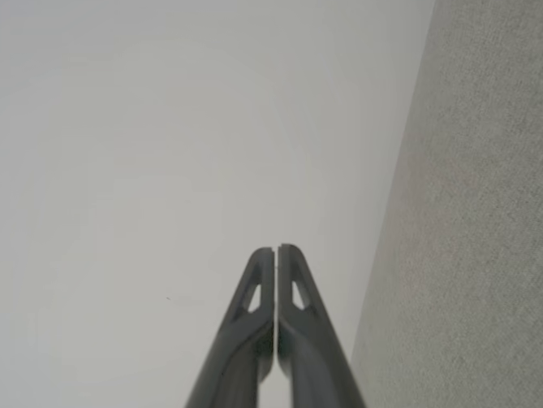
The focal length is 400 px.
Where along the depth axis is the spot at [75, 358], counting from the camera?
a. 34.9 cm b. 65.3 cm
Answer: b
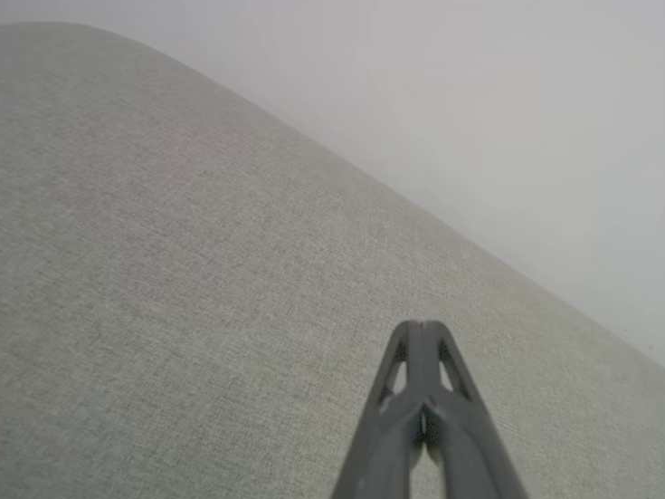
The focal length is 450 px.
Where along the depth axis is the spot at [522, 454], counting from the camera?
a. 48.5 cm b. 22.4 cm c. 10.4 cm
Answer: b
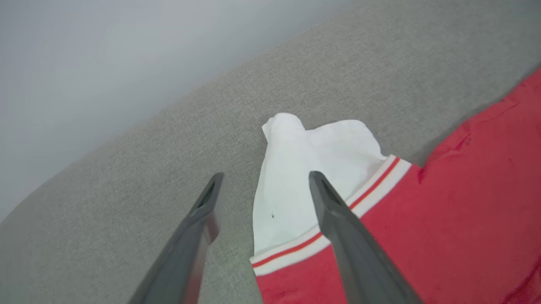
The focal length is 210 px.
Where along the depth axis is the spot at [493, 93], counting from the camera?
a. 6.2 cm b. 21.4 cm c. 11.5 cm d. 39.7 cm
Answer: b
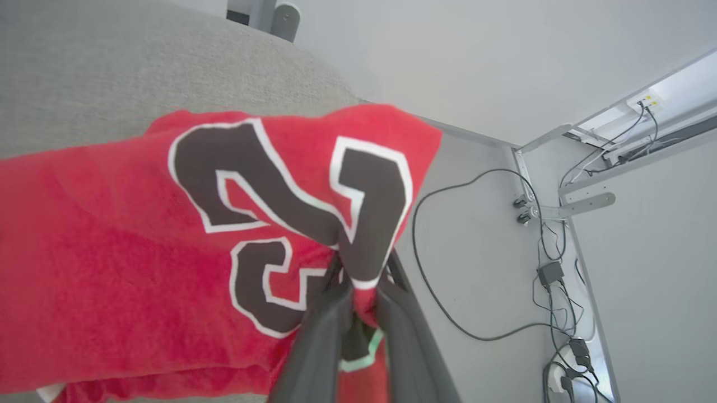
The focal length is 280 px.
Where along the depth axis is the spot at [418, 100], counting from the camera?
a. 43.3 cm b. 76.9 cm
Answer: b
